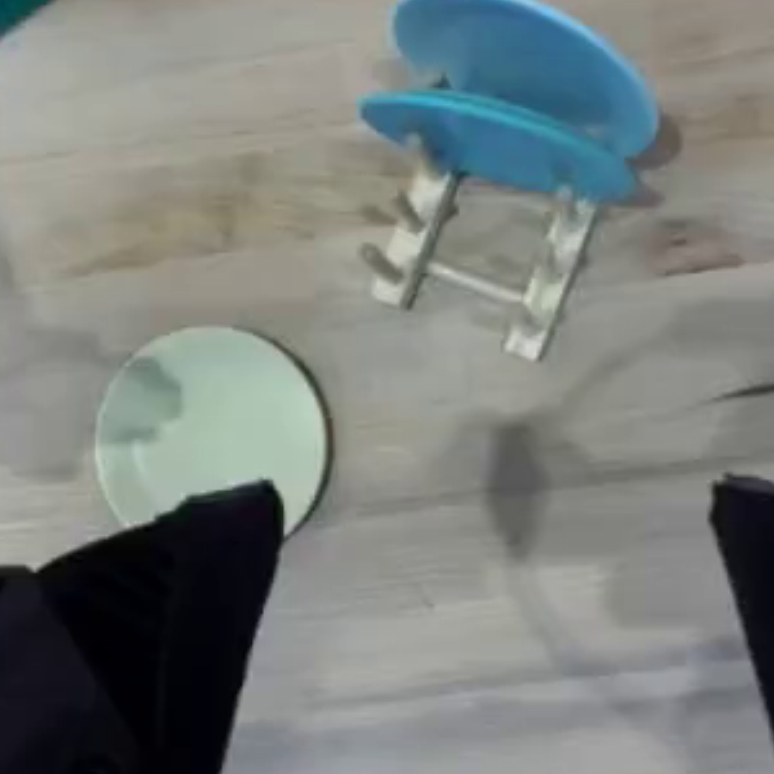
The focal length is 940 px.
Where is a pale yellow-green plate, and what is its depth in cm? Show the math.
Pixel: (212, 411)
Edge pixels: (99, 422), (326, 436)
Apparent span = sqrt((326 - 99)^2 + (436 - 422)^2) = 227 px
Actual span: about 11.4 cm
Depth = focal length * actual span / apparent span = 940 * 11.4 / 227 = 47.2 cm
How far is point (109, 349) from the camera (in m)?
0.467
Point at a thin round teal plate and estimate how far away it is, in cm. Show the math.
Pixel: (494, 140)
Edge pixels: (361, 104), (633, 178)
Apparent span = sqrt((633 - 361)^2 + (178 - 104)^2) = 282 px
Actual span: about 10.7 cm
Depth = focal length * actual span / apparent span = 940 * 10.7 / 282 = 35.7 cm
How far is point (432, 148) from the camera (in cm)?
39.7
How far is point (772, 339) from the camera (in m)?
0.432
